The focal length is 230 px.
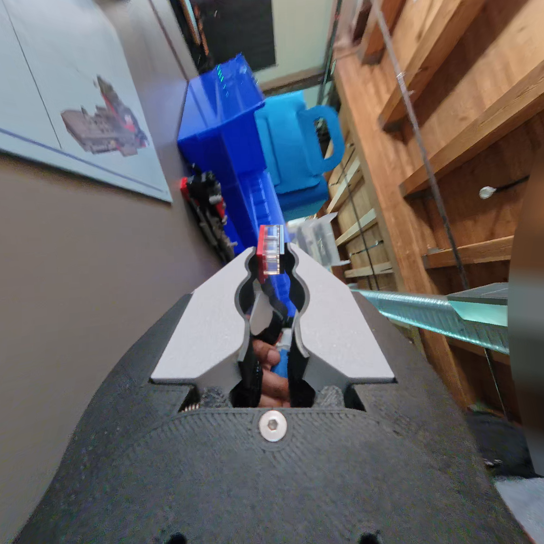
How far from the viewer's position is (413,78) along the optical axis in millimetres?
2918

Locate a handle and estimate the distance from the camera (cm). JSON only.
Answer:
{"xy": [338, 139], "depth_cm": 60.6}

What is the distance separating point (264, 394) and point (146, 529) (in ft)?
0.725

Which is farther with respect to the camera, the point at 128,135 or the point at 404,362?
the point at 128,135

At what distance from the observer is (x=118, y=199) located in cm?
12.2

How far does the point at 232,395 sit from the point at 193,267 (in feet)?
0.382

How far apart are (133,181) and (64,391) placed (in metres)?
0.113

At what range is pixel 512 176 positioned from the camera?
2.359 m

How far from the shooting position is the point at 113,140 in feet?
0.417

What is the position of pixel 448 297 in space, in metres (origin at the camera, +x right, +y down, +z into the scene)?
(1.700, 0.249, 2.197)

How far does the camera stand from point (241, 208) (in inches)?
11.90

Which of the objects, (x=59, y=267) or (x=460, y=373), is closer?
(x=59, y=267)

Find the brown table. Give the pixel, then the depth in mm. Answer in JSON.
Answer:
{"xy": [88, 279], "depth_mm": 89}

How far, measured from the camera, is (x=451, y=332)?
246.0 centimetres

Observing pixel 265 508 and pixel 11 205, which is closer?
pixel 265 508

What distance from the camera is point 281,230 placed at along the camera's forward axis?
14.4cm

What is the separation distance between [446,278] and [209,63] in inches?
176.48

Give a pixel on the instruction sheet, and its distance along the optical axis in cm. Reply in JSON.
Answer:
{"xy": [73, 103], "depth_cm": 10.4}

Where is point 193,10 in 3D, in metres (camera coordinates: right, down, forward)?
(-0.990, -3.304, 2.885)

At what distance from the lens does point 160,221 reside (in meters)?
0.163
